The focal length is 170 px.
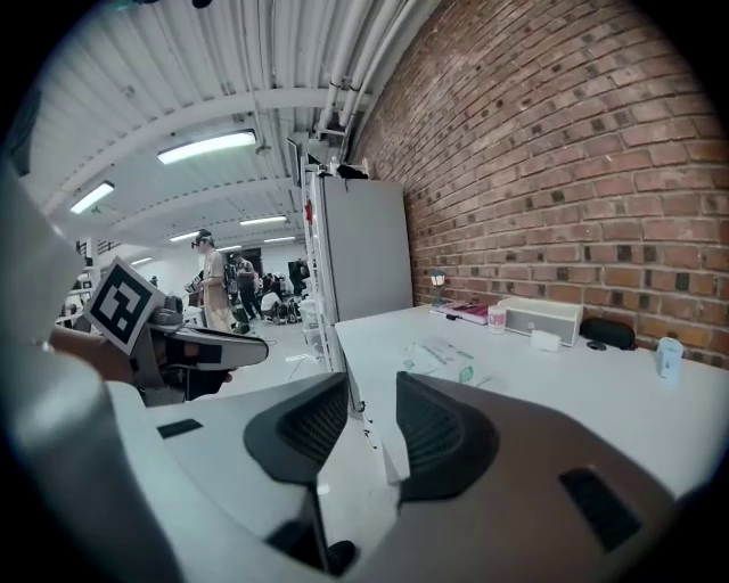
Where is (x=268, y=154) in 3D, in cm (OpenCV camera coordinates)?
(-120.0, -162.8, 159.6)

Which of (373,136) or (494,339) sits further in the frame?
(373,136)

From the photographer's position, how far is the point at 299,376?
1.558 meters

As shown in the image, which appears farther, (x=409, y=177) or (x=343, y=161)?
(x=343, y=161)

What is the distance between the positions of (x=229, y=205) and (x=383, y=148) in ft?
12.399

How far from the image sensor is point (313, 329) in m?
1.550

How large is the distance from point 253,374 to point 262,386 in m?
0.313

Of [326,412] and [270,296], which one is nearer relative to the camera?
[326,412]

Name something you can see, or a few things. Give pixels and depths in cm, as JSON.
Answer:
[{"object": "pack", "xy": [440, 359], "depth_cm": 30.6}]

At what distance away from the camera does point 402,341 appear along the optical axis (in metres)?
0.507

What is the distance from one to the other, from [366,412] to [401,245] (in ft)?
3.076

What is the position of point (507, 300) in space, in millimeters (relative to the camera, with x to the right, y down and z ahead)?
(470, 38, 488)

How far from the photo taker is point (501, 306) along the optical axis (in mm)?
446

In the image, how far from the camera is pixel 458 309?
2.125 feet

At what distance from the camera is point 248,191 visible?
2.736m

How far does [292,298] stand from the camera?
142.65 inches

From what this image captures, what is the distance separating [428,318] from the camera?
678mm

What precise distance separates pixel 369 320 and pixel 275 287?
359.5 centimetres
